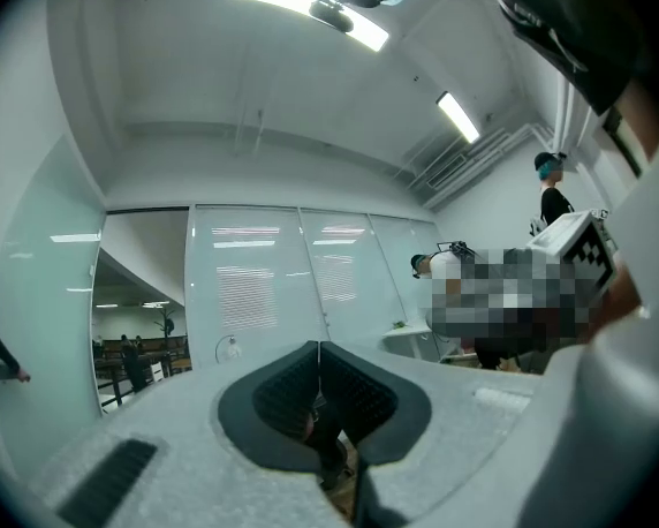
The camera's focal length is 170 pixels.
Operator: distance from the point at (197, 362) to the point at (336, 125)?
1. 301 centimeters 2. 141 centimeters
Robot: 1
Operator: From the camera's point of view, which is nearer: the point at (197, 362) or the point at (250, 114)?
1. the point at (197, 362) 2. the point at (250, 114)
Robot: 1
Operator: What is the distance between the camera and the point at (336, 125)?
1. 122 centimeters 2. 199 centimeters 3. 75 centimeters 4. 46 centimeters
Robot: 2
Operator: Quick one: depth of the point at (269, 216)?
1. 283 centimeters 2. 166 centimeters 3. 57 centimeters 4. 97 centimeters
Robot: 2
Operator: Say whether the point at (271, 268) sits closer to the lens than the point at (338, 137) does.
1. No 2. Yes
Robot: 2
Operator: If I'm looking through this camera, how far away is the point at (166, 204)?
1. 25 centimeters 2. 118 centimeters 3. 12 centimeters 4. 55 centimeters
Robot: 2
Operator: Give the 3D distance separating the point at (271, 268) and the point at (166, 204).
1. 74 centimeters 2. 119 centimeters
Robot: 2
